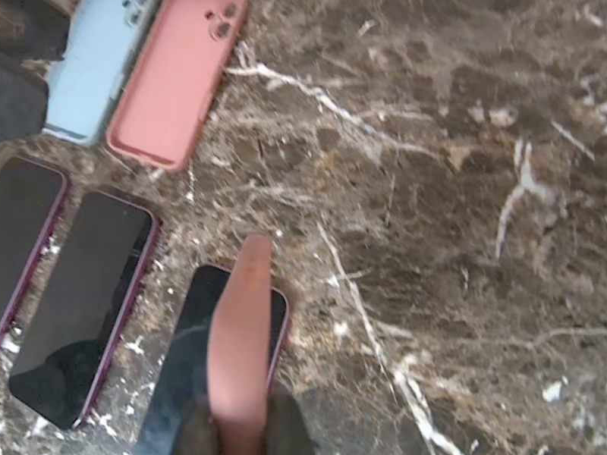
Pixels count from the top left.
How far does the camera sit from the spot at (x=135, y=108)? That's 39.2 centimeters.
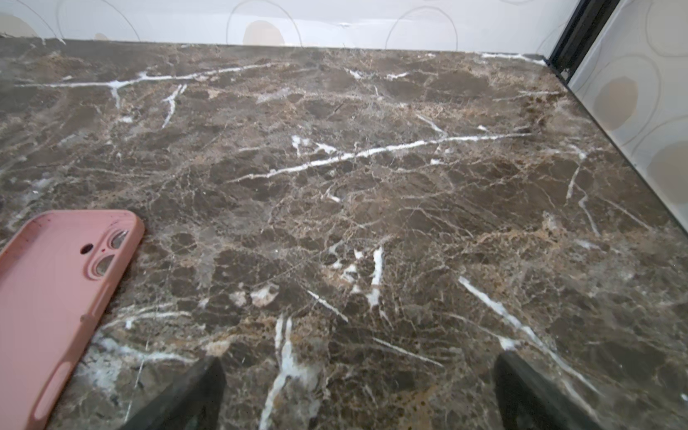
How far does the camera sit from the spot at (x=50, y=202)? That's 21.7 centimeters.
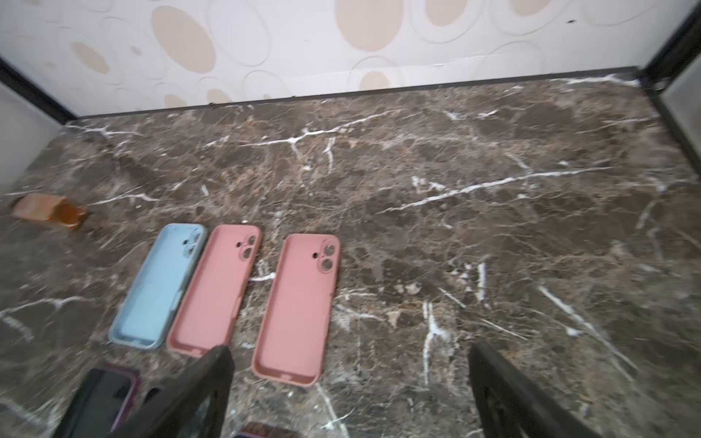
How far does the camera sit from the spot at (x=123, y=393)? That's 26.8 centimeters.
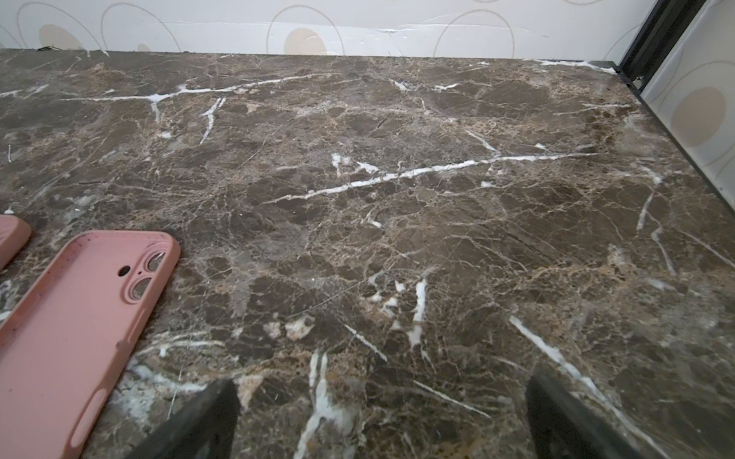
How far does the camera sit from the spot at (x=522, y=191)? That's 22.6 centimeters.
